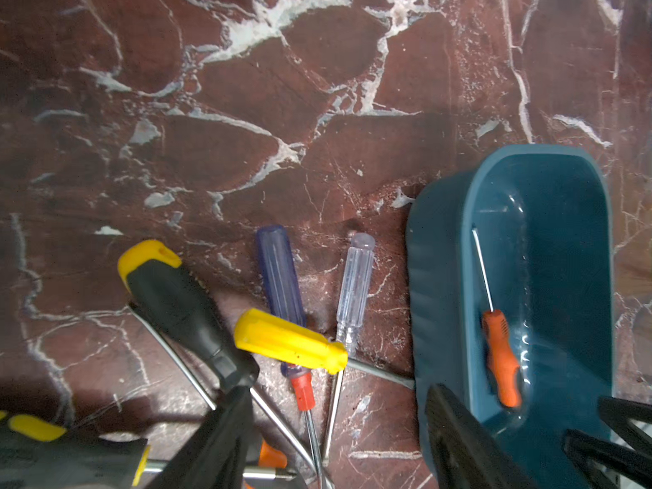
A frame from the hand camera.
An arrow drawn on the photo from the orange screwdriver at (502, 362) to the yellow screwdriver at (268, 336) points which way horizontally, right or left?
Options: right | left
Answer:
left
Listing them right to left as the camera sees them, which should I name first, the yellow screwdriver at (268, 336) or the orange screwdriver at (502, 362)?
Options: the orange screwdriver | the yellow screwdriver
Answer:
the orange screwdriver
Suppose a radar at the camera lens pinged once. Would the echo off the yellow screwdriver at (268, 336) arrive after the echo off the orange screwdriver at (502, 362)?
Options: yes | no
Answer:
no
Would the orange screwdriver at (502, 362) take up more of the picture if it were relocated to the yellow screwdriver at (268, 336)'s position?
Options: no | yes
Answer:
yes
